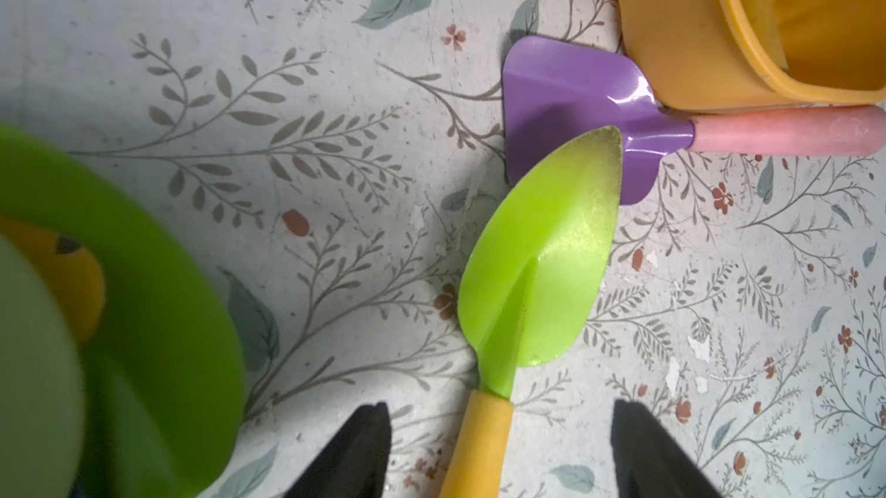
Query: If the shovel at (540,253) were spun around to face directly away from the pink handle, which side of the picture would it be facing, left or right?
Result: left
Query: If the robot's rightward approach in the camera view was meant to end in line with the pink handle, which error did it make, overshot or stopped short?
Result: stopped short
